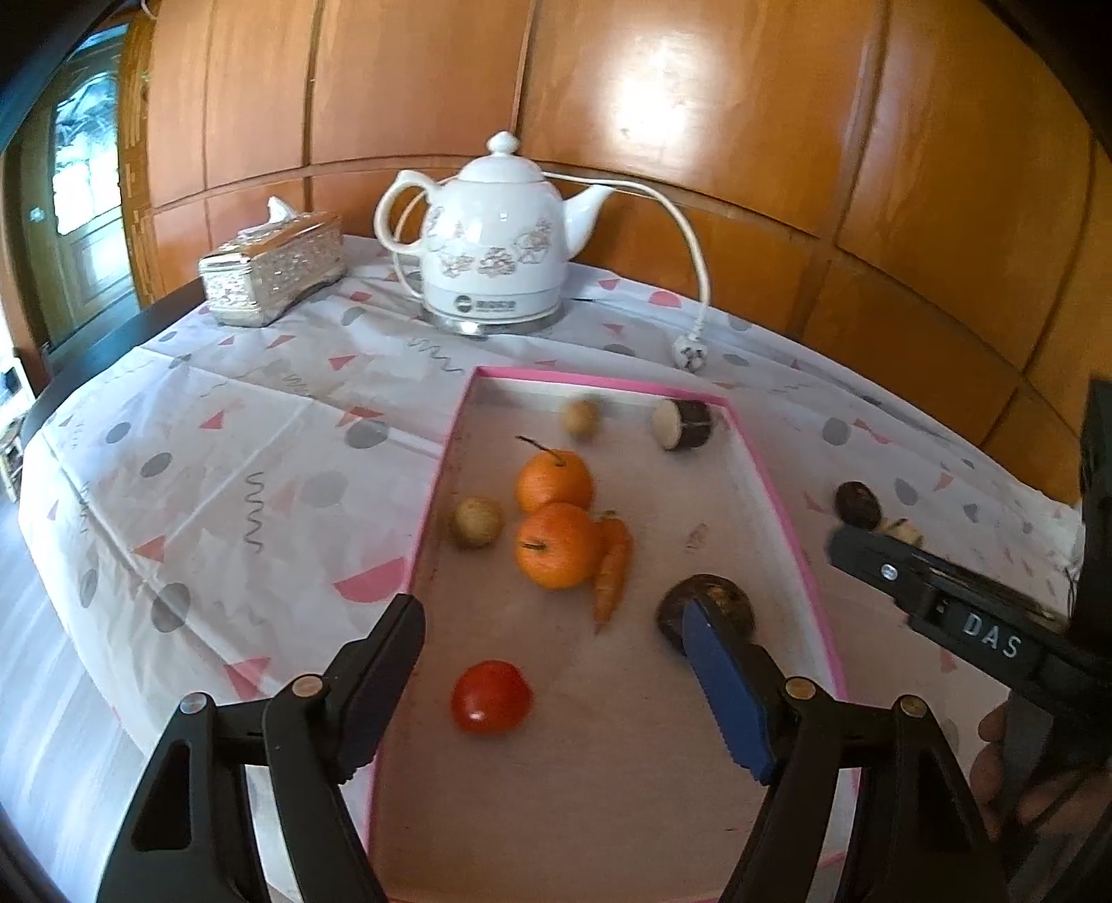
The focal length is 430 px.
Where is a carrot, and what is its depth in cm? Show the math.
Pixel: (616, 534)
Edge pixels: (609, 620), (617, 517)
Size in pixels = sqrt((617 - 609)**2 + (620 - 517)**2) = 103 px
Real size ~ 5.0 cm
Distance = focal length * real size / size in pixels = 430 * 5.0 / 103 = 20.9 cm
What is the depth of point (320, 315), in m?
0.393
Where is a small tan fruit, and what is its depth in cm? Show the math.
Pixel: (477, 519)
Edge pixels: (450, 522), (503, 522)
Size in pixels = 503 - 450 = 53 px
Real size ~ 2.5 cm
Distance = focal length * real size / size in pixels = 430 * 2.5 / 53 = 20.3 cm
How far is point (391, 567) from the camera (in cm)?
19.7
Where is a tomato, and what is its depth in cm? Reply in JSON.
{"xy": [492, 697], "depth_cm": 13.6}
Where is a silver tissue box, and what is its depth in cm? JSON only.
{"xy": [268, 267], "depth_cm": 34.8}
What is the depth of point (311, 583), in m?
0.182
